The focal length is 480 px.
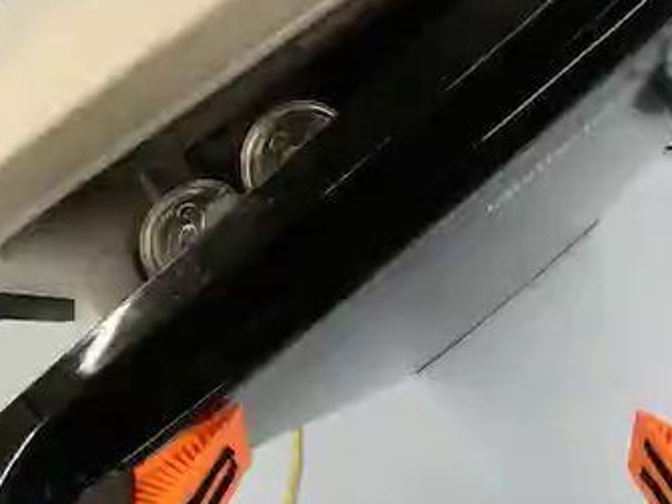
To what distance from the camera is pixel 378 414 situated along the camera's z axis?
2.891ft

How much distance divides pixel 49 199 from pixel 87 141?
0.029 meters

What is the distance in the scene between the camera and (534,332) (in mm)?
836

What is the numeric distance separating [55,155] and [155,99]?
36mm

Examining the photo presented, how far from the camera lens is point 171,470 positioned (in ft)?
0.471

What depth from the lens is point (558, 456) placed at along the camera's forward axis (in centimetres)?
78.2

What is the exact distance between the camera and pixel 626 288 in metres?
0.806

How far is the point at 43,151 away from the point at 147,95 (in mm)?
36

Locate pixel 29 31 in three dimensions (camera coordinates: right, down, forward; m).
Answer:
(-0.091, -0.066, 0.177)

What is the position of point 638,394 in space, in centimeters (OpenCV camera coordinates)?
(54.9, 25.7, 76.4)

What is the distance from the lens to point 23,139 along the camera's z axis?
171 mm

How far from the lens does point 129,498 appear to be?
131mm

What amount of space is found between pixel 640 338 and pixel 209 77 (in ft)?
2.877

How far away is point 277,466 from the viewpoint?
3.033 ft
